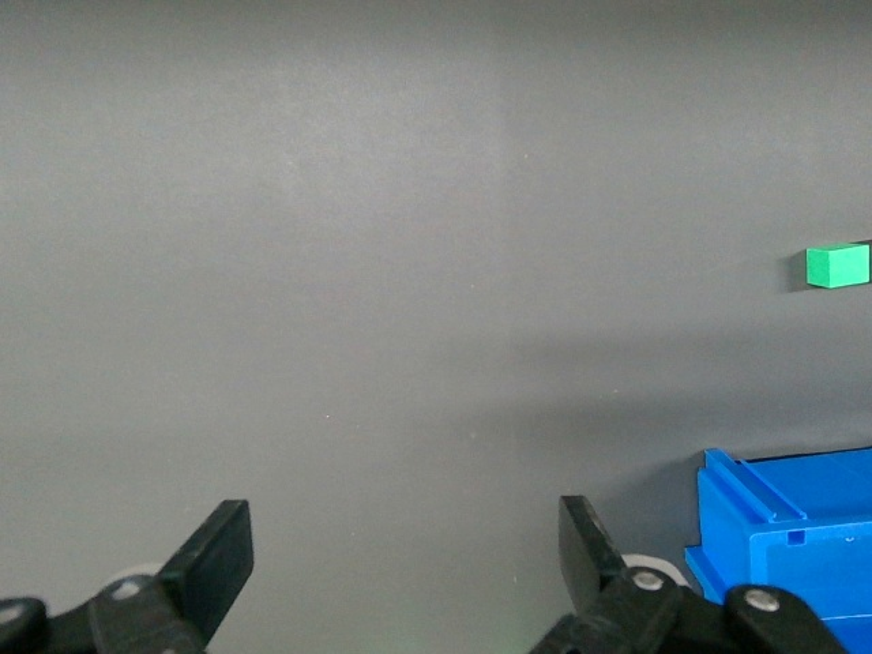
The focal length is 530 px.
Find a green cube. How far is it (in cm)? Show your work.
Pixel: (839, 265)
Endpoints: (838, 244), (838, 286)
Size in pixels = 286 − 244 = 42 px
True size ≈ 3.9 cm
Distance from the camera = focal length × true size / size in pixels = 530 × 3.9 / 42 = 49.2 cm
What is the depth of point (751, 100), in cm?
49.1
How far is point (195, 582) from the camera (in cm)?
11.7
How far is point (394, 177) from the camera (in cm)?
52.2
